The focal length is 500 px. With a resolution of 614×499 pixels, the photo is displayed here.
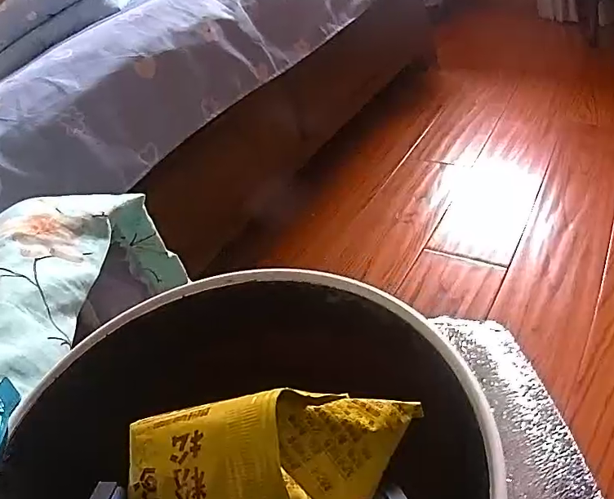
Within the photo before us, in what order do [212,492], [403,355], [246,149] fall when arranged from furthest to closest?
[246,149] > [403,355] > [212,492]

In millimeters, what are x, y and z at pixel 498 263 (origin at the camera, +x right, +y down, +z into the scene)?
(331, 12, 832)

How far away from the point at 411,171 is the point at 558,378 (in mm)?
607

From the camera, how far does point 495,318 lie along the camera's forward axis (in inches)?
29.17

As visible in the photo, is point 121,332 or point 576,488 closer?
point 121,332

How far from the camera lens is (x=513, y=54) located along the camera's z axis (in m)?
1.556

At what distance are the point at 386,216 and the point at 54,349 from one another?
2.684 feet

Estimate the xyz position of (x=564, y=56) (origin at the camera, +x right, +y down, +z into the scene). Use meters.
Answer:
(0.880, -0.699, 1.478)

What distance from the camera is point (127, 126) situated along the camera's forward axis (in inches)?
28.52

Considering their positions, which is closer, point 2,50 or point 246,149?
point 246,149

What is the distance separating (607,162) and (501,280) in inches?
18.78

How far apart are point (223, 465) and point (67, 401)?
0.152m

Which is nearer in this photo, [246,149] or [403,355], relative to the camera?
[403,355]

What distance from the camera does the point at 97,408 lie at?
212 millimetres

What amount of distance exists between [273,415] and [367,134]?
126.0 centimetres

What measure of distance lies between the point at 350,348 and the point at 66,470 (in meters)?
0.140

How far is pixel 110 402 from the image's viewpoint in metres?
0.216

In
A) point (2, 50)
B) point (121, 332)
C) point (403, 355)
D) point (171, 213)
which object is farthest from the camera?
point (2, 50)

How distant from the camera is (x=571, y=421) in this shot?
57.0 centimetres

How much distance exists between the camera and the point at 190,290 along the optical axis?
0.222 meters

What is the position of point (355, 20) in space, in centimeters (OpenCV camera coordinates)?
(13.5, -58.4, 118.2)

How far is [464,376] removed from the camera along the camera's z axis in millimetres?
151

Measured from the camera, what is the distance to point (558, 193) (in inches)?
36.95
